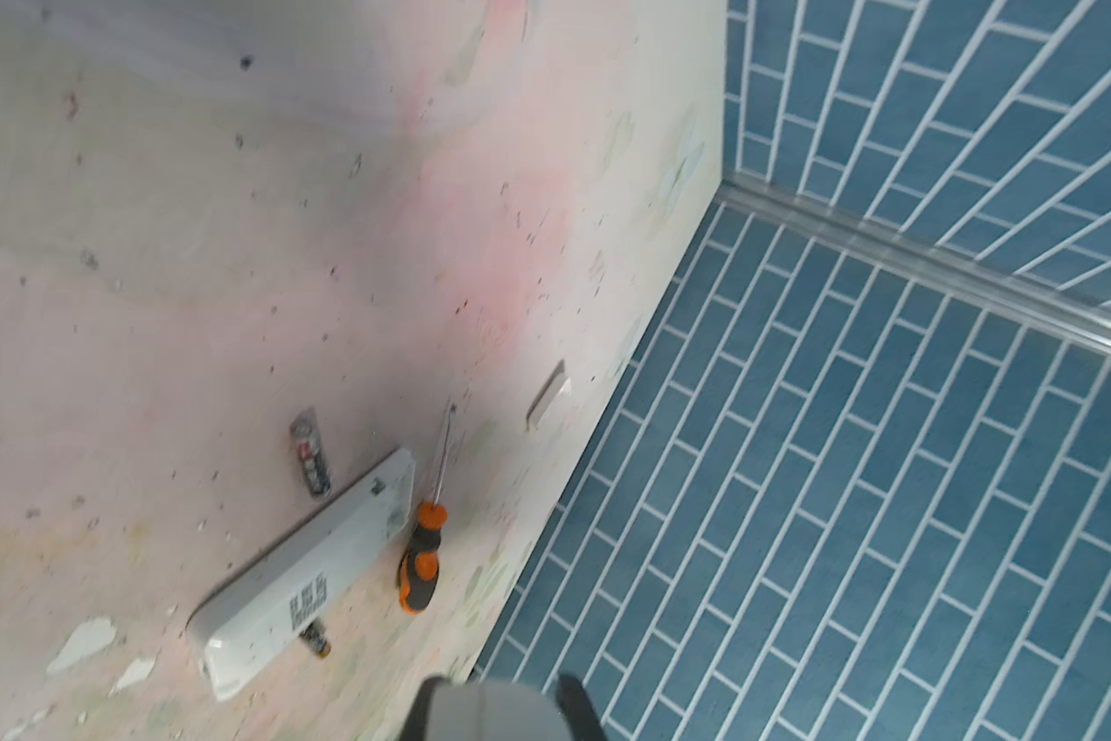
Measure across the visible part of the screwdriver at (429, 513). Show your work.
Real size ≈ 14.5 cm
Edges: (410, 612), (452, 402)
Size in pixels = √((452 − 410)² + (612 − 402)²) = 214 px
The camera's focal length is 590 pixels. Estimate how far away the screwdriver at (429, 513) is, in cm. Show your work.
Depth = focal length × real size / size in pixels = 590 × 14.5 / 214 = 40.0 cm
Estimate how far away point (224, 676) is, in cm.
24.8
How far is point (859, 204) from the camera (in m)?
0.709
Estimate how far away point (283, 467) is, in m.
0.247
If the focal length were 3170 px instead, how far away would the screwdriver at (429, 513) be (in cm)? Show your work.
Depth = focal length × real size / size in pixels = 3170 × 14.5 / 214 = 214.8 cm
